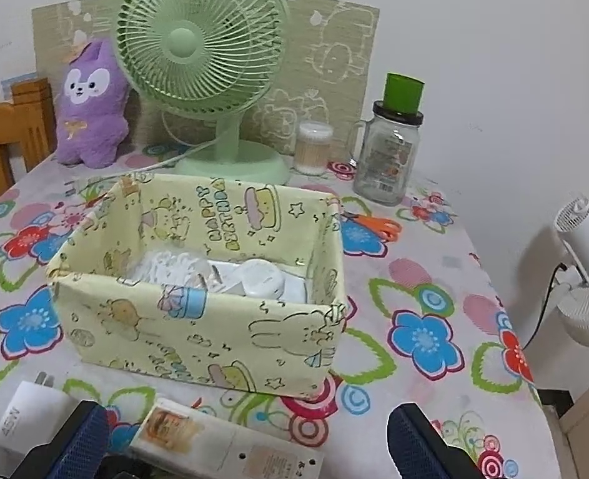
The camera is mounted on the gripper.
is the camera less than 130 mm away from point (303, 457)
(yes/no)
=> No.
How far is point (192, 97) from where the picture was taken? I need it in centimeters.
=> Roughly 42.4 cm from the viewpoint.
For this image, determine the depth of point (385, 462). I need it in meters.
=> It's 0.238 m away.
